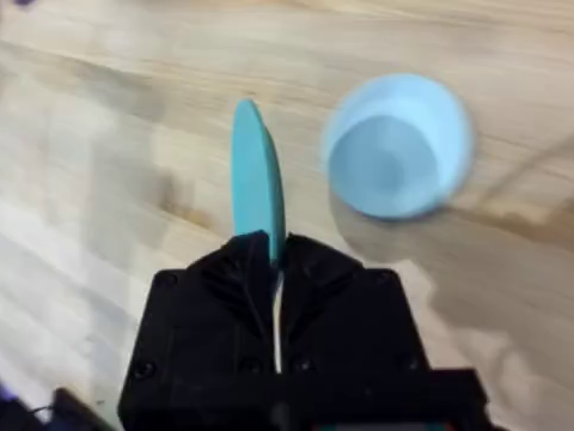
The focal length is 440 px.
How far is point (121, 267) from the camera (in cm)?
53.3
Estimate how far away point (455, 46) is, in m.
0.33
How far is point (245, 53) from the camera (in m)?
0.43
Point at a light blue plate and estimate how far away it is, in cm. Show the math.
Position in the image: (398, 137)
Endpoints: (322, 146), (472, 146)
Size in the image = 472 - 322 = 150 px
Physical size ≈ 11.9 cm
Depth = focal length × physical size / size in the image = 440 × 11.9 / 150 = 34.9 cm
